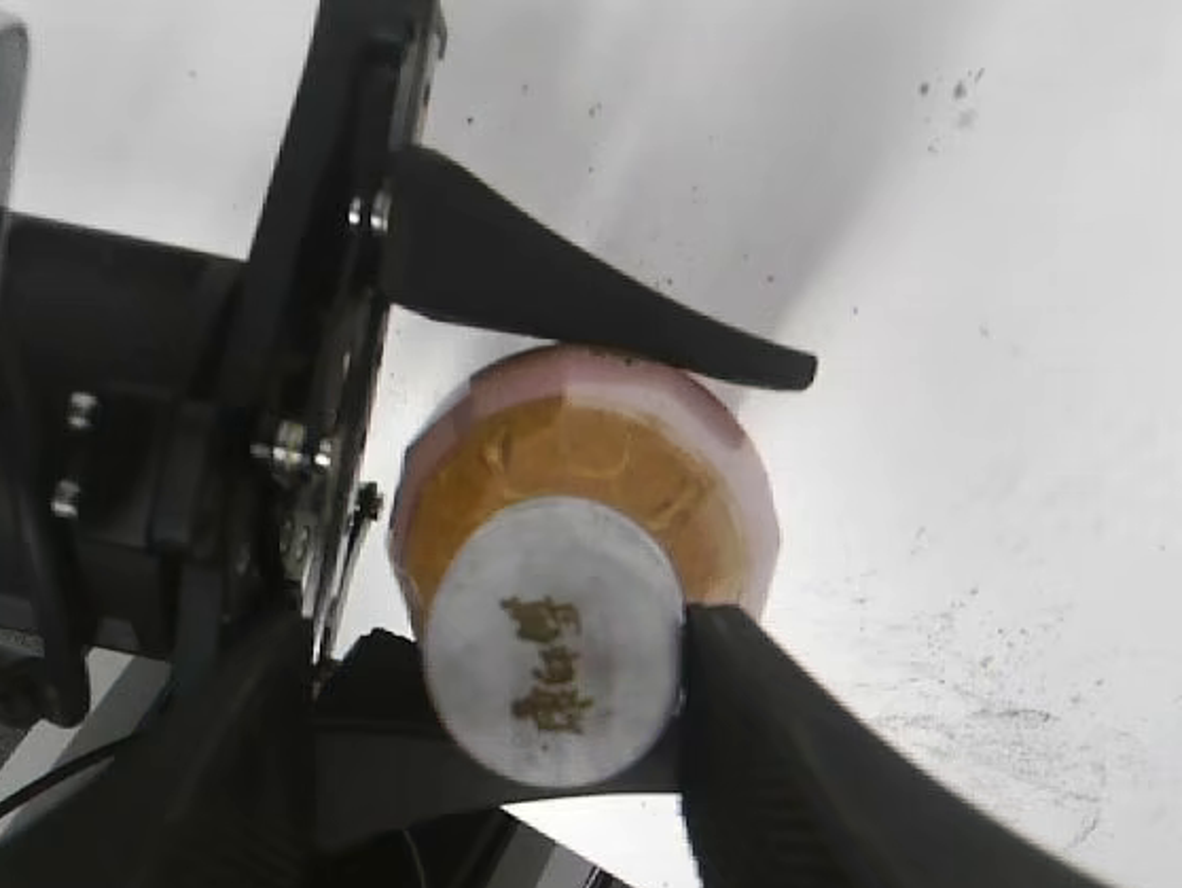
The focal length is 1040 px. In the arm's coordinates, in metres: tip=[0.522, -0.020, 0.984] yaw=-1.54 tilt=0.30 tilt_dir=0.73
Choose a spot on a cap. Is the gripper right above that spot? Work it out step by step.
Cap: pixel (551, 647)
Where the gripper would land: (498, 687)
Error right in the picture ≈ 0.007 m
Error up in the picture ≈ 0.008 m
Picture right, in the arm's axes = (cos(yaw), sin(yaw)) = (cos(-1.54), sin(-1.54)) = (0.031, -1.000)
Picture up, in the arm's axes = (-sin(yaw), cos(yaw)) = (1.000, 0.031)
Move = error right * picture right + error up * picture up = 0.007 * (0.031, -1.000) + 0.008 * (1.000, 0.031) = (0.008, -0.007) m
New position = tip + move = (0.522, -0.020) + (0.008, -0.007) = (0.530, -0.027) m
Length of the move = sqrt(0.008^2 + (-0.007)^2) = 0.011 m
Lined up (within 0.02 m)? 0.011 < 0.02, so yes
